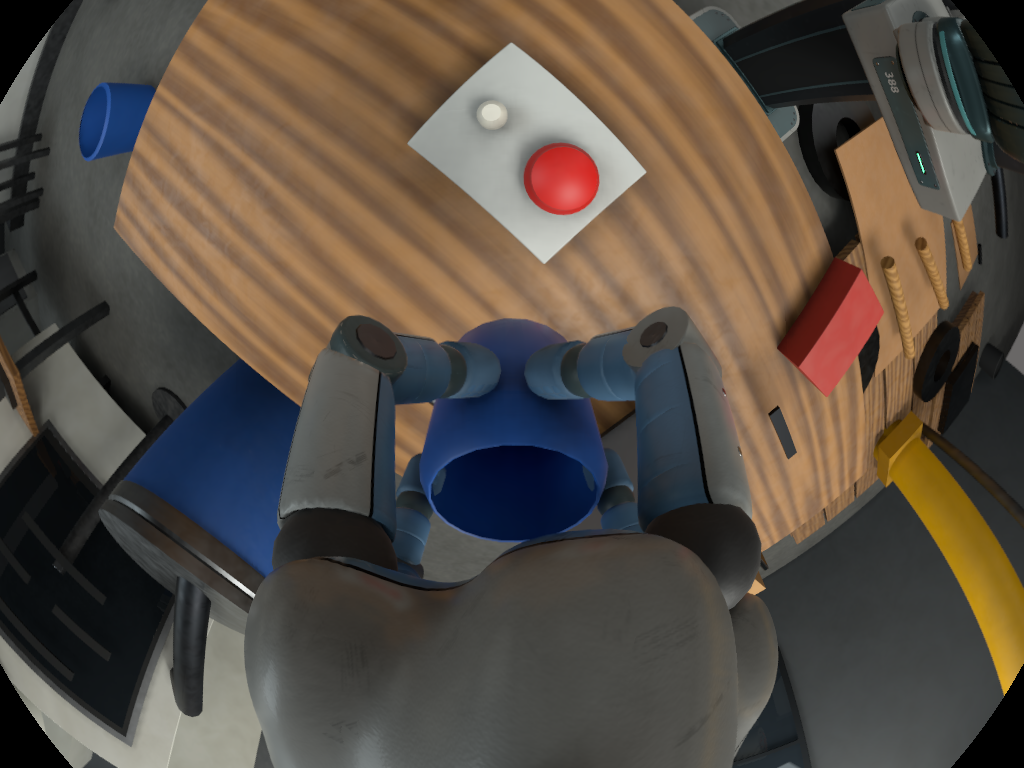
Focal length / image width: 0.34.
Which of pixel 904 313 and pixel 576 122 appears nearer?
pixel 576 122

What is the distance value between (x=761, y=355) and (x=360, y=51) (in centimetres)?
66.4

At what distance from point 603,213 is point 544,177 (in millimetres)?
122

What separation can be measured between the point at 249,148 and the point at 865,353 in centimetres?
198.9

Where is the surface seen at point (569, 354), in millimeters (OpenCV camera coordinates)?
(19, -10, 116)

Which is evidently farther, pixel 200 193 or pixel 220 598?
pixel 220 598

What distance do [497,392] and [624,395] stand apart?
0.06 m

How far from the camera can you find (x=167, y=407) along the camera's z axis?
1.43 m

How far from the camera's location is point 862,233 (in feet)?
2.58

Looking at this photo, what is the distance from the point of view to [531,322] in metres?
0.19

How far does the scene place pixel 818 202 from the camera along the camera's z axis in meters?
0.91

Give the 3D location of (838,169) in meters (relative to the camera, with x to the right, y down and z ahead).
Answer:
(1.270, -0.834, 0.753)

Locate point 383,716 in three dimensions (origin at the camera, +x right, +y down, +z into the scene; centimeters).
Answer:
(-1.4, 3.7, 2.5)

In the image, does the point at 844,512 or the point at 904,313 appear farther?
the point at 844,512

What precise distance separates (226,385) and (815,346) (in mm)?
1527

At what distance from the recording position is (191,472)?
638 millimetres

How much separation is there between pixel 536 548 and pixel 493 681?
0.049ft

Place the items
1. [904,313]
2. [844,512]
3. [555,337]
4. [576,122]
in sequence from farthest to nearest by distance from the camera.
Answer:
[844,512] > [904,313] > [576,122] > [555,337]

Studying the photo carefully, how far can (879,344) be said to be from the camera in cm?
93.9

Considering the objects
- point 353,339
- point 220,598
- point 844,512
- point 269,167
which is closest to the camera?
point 353,339

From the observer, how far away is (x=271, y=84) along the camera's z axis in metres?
0.24

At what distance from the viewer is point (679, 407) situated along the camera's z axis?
6.3cm

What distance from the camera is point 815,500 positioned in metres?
0.66
